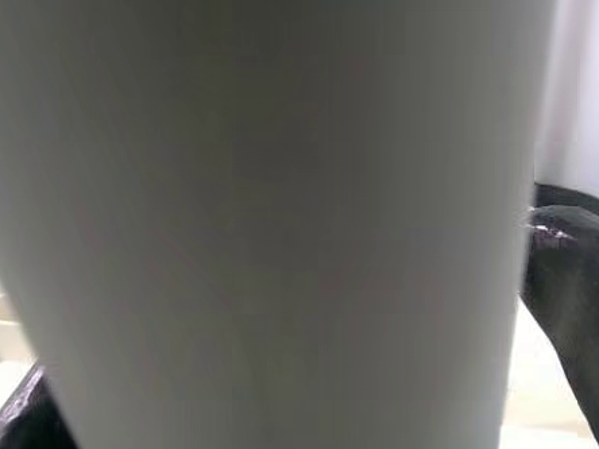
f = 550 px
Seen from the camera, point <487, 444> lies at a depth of 6.3 cm.
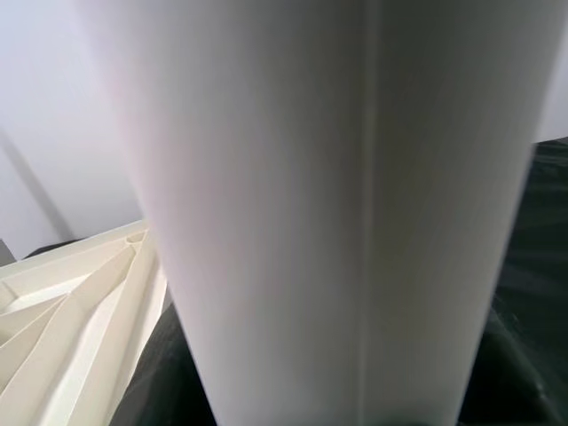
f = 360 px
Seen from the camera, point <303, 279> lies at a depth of 4.8 cm.
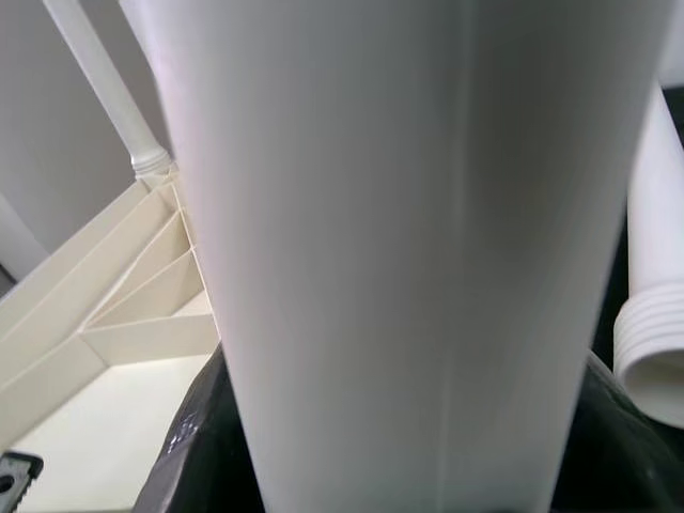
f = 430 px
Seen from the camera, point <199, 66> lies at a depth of 3.7 cm.
